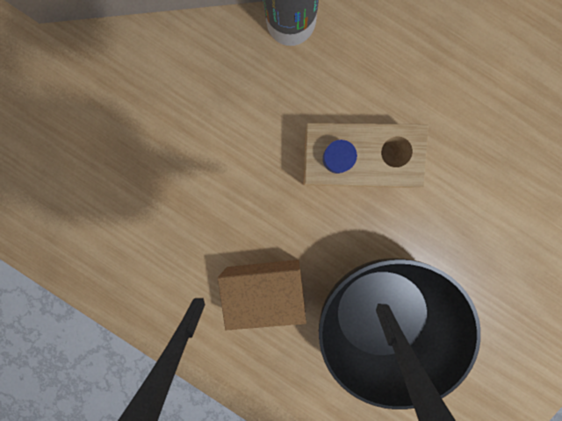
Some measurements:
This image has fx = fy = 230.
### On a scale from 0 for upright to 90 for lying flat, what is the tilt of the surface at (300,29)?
1°

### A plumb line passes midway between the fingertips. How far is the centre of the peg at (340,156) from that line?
8 cm

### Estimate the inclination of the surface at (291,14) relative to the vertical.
0°

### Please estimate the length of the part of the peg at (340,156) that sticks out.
1 cm

